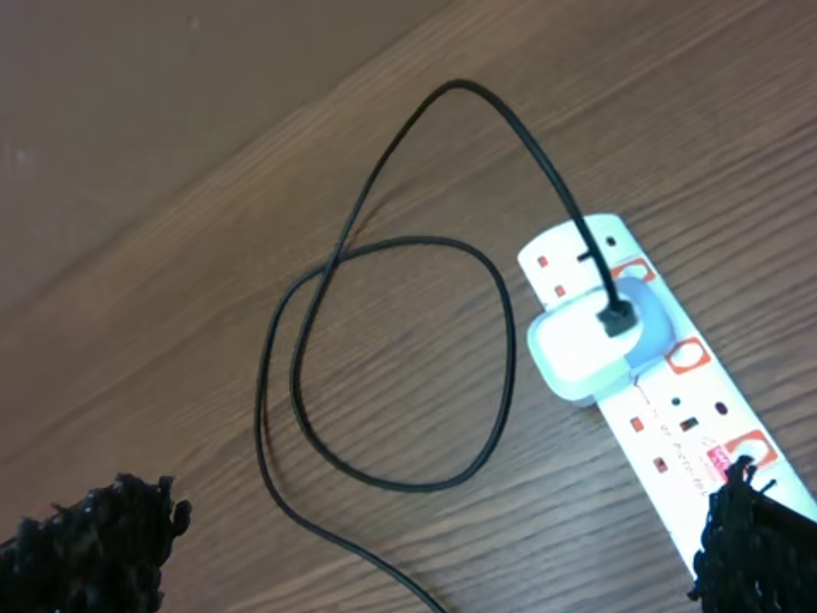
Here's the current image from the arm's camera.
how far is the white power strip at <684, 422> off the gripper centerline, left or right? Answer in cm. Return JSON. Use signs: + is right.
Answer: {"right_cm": 12.1}
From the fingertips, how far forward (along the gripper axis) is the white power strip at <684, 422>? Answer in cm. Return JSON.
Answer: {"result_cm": 15.8}
